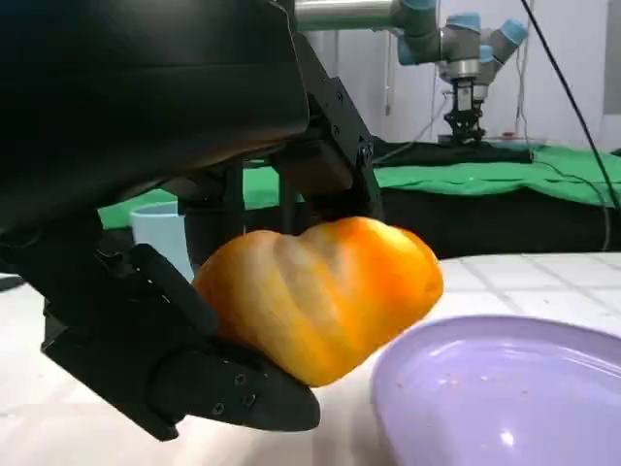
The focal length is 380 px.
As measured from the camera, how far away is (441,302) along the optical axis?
1.230 feet

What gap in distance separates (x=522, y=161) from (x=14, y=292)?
2.907ft

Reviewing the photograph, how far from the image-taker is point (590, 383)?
9.33 inches

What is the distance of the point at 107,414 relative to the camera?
0.228 m

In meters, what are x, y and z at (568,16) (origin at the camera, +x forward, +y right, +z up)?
(1.452, 0.971, 0.844)

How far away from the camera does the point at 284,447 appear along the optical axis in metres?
0.201

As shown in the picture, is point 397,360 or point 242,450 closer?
point 242,450

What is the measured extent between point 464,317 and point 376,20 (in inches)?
31.66

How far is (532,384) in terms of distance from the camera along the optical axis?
0.239 m

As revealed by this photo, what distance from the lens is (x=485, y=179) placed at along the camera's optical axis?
0.536 meters

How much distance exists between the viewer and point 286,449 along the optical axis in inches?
7.86

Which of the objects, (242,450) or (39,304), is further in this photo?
(39,304)

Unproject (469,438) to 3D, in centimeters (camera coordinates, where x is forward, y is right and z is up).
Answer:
(20.0, 8.1, -10.8)

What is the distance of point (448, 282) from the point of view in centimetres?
42.7

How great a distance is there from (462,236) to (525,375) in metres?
0.296

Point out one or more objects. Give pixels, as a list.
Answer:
- roll (320,297)

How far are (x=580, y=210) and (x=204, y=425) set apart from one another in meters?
0.531
